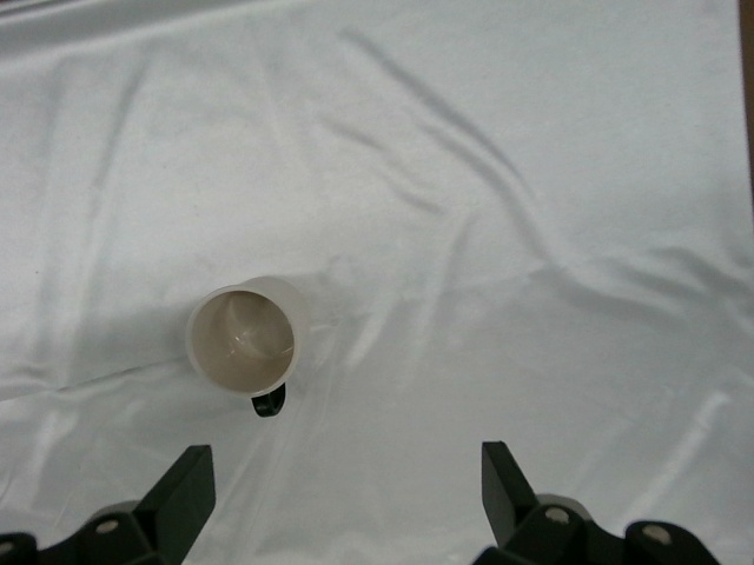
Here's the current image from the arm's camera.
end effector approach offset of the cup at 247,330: 29 cm
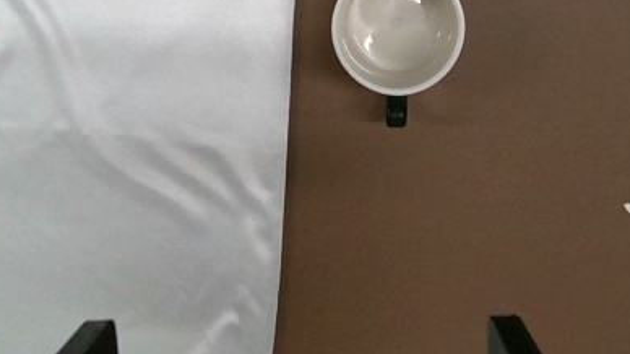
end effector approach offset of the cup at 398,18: 38 cm
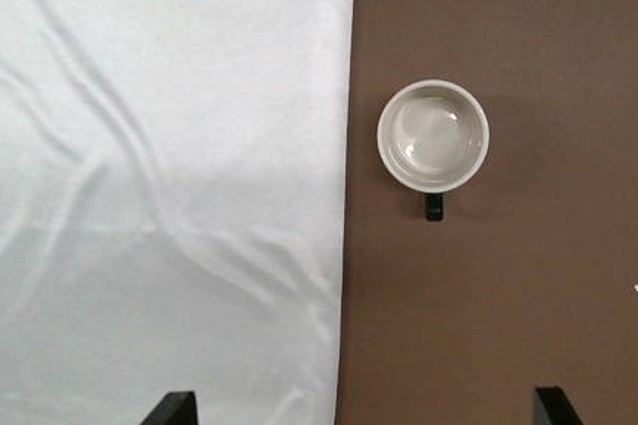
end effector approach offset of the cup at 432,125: 41 cm
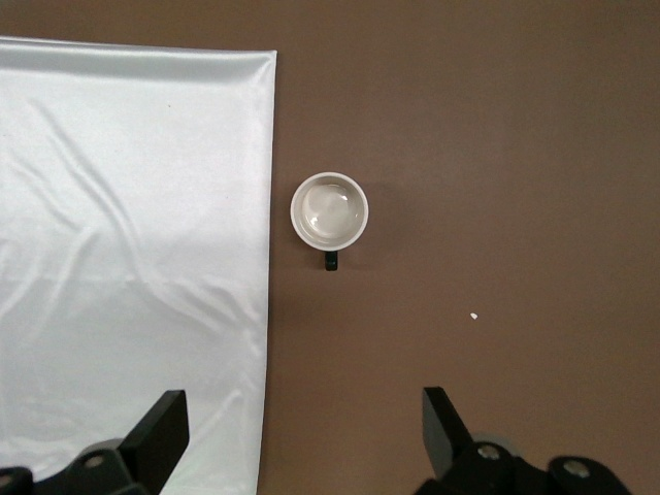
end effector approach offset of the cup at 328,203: 41 cm
